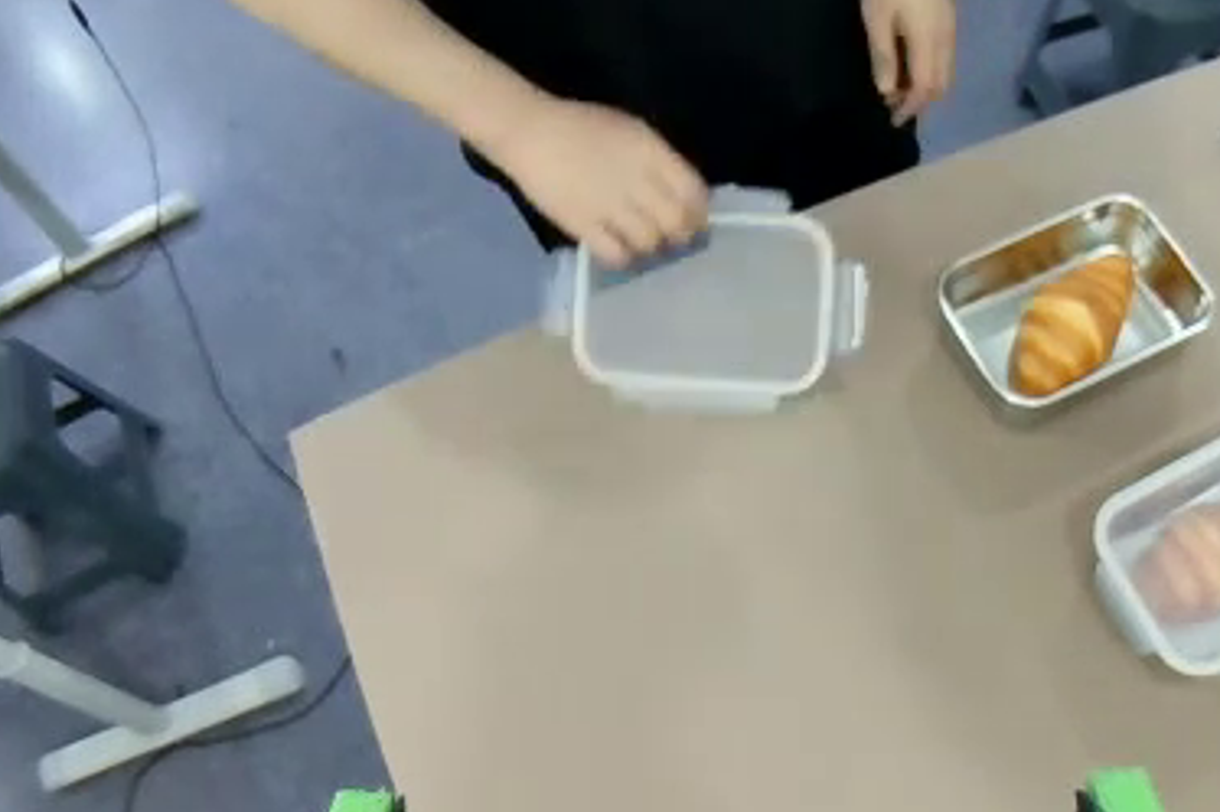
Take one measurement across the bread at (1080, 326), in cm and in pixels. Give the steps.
Physical size ≈ 6.6 cm
Edge pixels: (1029, 309), (1116, 338)
Apparent size = sqrt((1116 - 1029)^2 + (338 - 309)^2) = 92 px
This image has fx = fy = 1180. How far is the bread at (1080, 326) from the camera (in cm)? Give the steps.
Depth = focal length * physical size / apparent size = 1180 * 6.6 / 92 = 84.7 cm
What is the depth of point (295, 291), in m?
1.993
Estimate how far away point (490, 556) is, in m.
0.818
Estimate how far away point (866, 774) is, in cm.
74.4
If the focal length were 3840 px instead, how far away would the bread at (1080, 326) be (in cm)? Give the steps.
Depth = focal length * physical size / apparent size = 3840 * 6.6 / 92 = 275.5 cm
